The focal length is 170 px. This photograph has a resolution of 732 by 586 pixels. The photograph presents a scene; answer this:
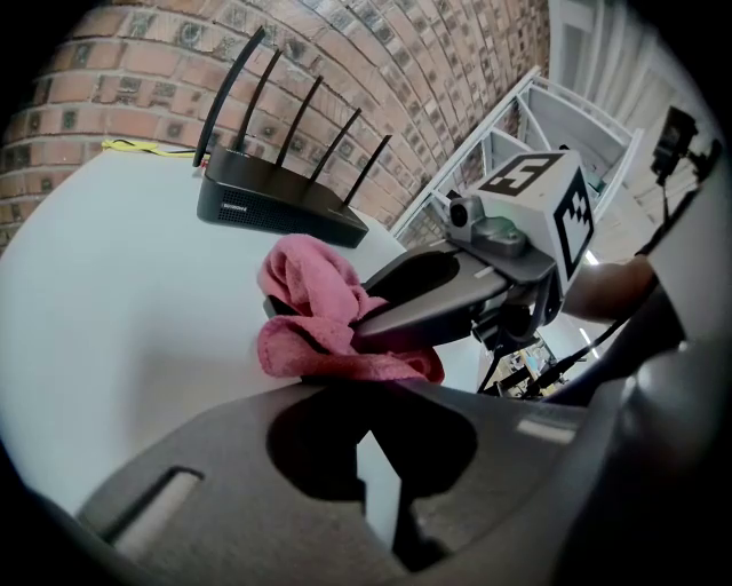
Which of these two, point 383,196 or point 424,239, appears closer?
point 383,196

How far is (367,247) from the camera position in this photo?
0.372 m

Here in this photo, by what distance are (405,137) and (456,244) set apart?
587 millimetres

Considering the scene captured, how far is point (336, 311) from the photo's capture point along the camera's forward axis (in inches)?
3.85

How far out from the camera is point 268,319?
0.116 metres

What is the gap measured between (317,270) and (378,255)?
0.959ft

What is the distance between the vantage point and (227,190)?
0.400 feet

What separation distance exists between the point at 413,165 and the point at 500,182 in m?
0.651

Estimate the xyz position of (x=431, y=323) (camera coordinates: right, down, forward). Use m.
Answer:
(0.038, 0.019, 0.091)

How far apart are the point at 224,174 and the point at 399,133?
1.842 feet

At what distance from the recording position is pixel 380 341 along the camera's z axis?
0.335 ft

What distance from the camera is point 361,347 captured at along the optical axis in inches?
4.19

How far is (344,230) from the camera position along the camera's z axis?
26.0cm

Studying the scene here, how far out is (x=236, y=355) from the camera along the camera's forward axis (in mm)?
86

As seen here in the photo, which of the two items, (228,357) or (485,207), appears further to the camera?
(485,207)

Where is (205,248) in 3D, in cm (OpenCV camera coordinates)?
(-13.6, -3.5, 11.5)

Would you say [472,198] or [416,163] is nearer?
[472,198]
